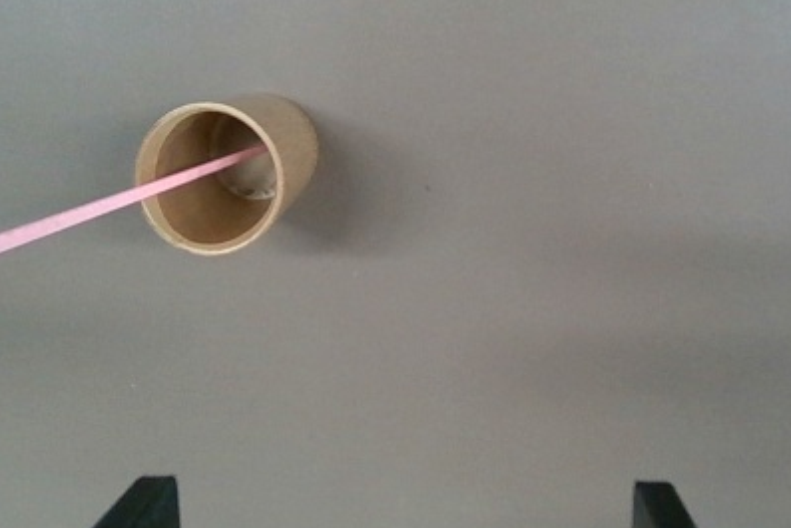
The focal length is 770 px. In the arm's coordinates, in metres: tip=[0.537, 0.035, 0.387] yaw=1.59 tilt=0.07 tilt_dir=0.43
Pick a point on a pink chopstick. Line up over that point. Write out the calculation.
Pink chopstick: pixel (28, 234)
Where the gripper would land: (427, 202)
Gap right in the image ≈ -0.171 m
Gap up in the image ≈ 0.024 m, after correcting for the viewing angle (in raw pixels, the point is below the landing spot)
Image right, in the arm's axes = (cos(yaw), sin(yaw)) = (cos(1.59), sin(1.59)) = (-0.019, 1.000)
Image up, in the arm's axes = (-sin(yaw), cos(yaw)) = (-1.000, -0.019)
Move = gap right * image right + gap up * image up = -0.171 * (-0.019, 1.000) + 0.024 * (-1.000, -0.019) = (-0.021, -0.171) m
Goal = tip + move = (0.537, 0.035) + (-0.021, -0.171) = (0.516, -0.136) m
Length of the move = sqrt((-0.021)^2 + (-0.171)^2) = 0.172 m
Lined up to begin with (within 0.02 m)? 0.172 >= 0.02, so no
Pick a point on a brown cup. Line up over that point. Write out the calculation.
Brown cup: pixel (218, 214)
Where the gripper would land: (427, 202)
Gap right in the image ≈ -0.129 m
Gap up in the image ≈ 0.006 m
Image right, in the arm's axes = (cos(yaw), sin(yaw)) = (cos(1.59), sin(1.59)) = (-0.019, 1.000)
Image up, in the arm's axes = (-sin(yaw), cos(yaw)) = (-1.000, -0.019)
Move = gap right * image right + gap up * image up = -0.129 * (-0.019, 1.000) + 0.006 * (-1.000, -0.019) = (-0.004, -0.129) m
Goal = tip + move = (0.537, 0.035) + (-0.004, -0.129) = (0.533, -0.094) m
Length of the move = sqrt((-0.004)^2 + (-0.129)^2) = 0.129 m
Lined up to begin with (within 0.02 m)? 0.129 >= 0.02, so no
